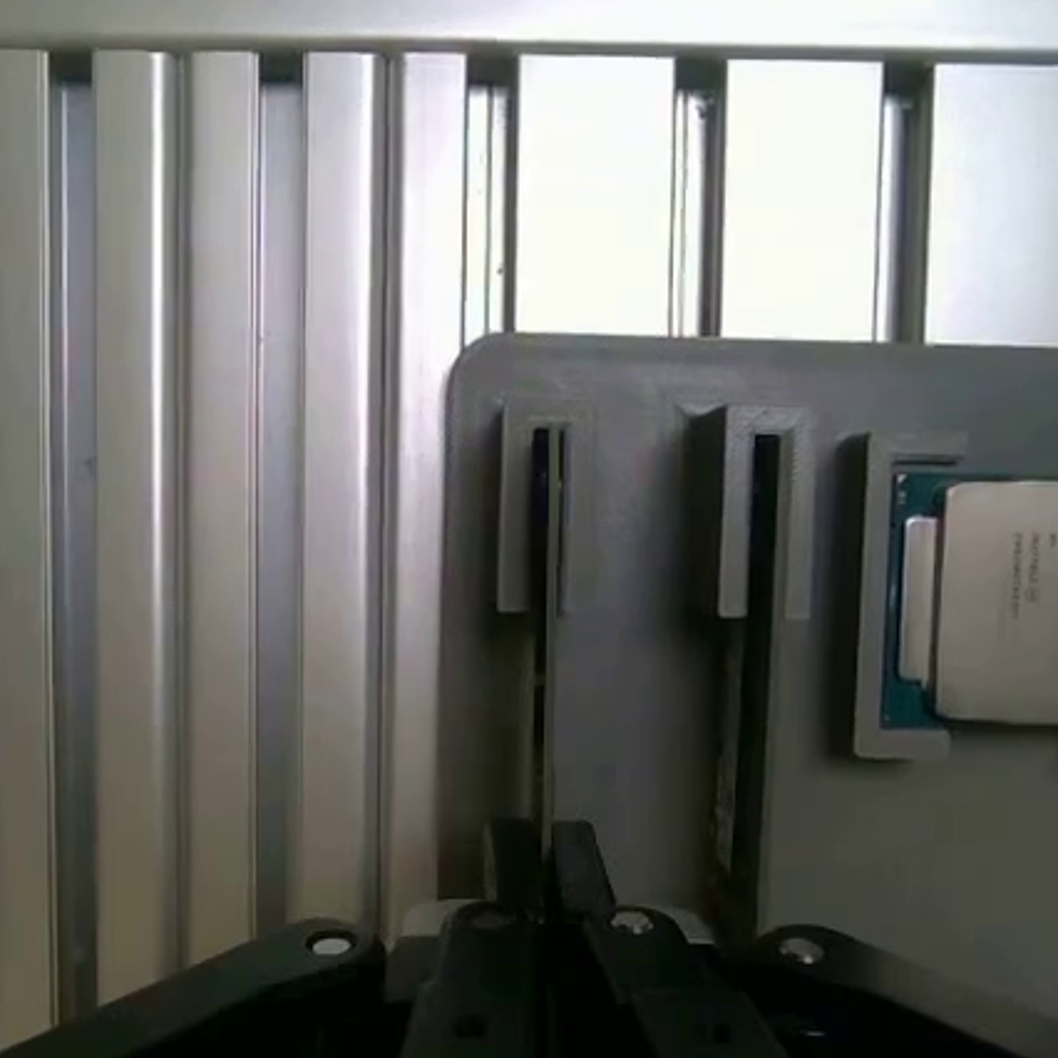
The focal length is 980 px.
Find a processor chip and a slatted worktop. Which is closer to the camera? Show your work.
Processor chip: at (1044, 594), depth ~ 16.9 cm
Slatted worktop: at (38, 594), depth ~ 19.1 cm
Depths: 16.9 < 19.1
Closer: processor chip
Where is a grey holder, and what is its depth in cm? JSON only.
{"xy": [654, 393], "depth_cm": 18.3}
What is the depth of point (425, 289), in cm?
18.8
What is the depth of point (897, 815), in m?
0.185
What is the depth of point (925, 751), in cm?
17.4
